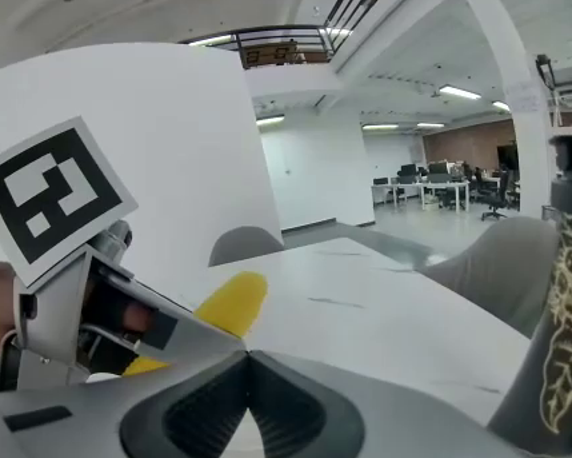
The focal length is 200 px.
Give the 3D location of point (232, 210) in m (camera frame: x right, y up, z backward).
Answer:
(-0.356, 0.132, -1.336)

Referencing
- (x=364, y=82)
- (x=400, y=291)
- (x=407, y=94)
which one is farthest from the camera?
(x=407, y=94)

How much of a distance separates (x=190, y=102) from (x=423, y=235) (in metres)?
3.72

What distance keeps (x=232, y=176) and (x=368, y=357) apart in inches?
51.15

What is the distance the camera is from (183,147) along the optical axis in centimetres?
118.4

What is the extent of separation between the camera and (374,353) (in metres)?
0.20

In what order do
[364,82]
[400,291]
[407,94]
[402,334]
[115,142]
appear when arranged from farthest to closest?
[407,94] → [364,82] → [115,142] → [400,291] → [402,334]

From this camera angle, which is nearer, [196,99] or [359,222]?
[196,99]

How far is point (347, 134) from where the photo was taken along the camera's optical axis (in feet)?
14.39

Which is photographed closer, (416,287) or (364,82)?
(416,287)

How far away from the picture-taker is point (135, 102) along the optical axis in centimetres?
103.3

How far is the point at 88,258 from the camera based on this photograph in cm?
6.4

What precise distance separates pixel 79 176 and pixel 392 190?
669.8 cm

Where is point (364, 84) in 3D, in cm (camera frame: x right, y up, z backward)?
(135.1, 235.5, -300.4)

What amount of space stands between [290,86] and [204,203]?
250.0 centimetres

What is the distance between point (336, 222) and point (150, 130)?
13.366 feet

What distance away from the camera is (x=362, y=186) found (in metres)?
4.60

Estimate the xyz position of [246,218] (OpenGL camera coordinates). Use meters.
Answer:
(-0.272, 0.077, -1.374)

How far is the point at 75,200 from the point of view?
0.06 m

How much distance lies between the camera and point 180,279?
20.77 inches

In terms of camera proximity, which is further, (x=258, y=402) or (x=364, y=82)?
(x=364, y=82)

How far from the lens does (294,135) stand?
4160mm

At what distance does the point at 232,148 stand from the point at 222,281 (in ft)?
3.55
